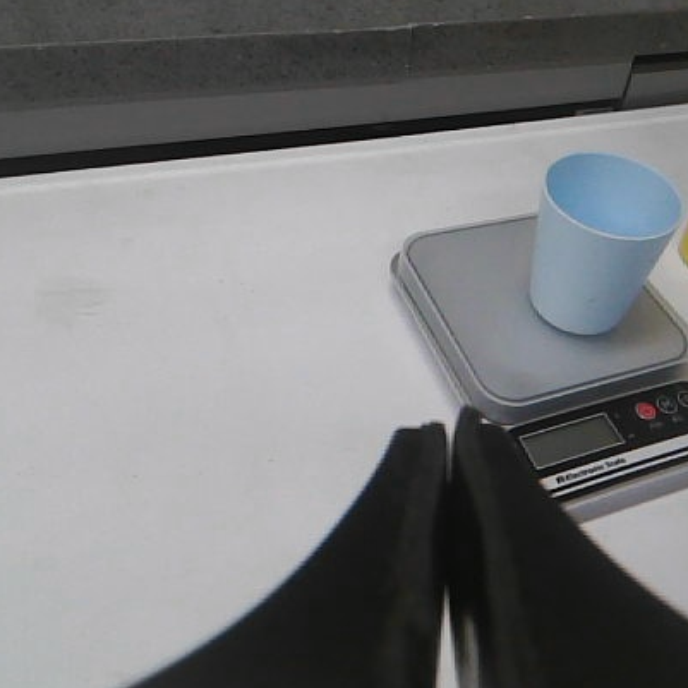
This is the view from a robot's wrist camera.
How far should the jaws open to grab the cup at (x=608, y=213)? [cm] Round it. I'd estimate 6 cm.
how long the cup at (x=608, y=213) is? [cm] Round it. 10 cm, roughly.
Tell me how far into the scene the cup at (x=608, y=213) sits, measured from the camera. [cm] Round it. 48 cm, roughly.
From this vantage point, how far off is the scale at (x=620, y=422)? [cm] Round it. 46 cm.
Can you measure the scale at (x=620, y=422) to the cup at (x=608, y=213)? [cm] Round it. Roughly 12 cm in a straight line.
